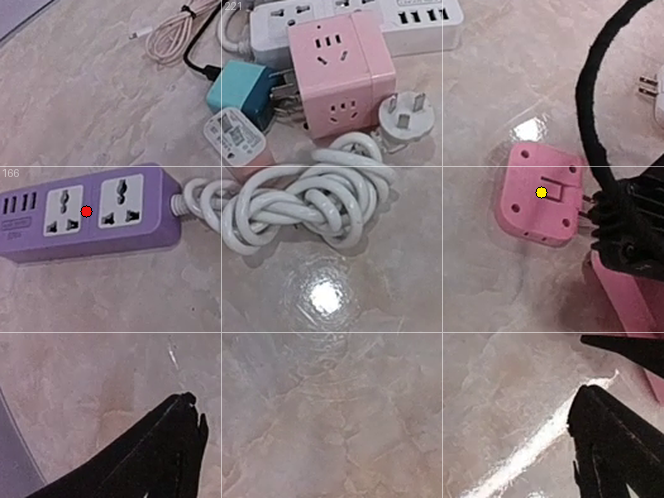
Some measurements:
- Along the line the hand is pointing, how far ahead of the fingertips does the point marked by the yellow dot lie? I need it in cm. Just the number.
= 19.0
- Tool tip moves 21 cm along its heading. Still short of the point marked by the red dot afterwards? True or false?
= False.
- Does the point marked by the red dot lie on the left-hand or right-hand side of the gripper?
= left
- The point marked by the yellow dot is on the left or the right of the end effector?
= right
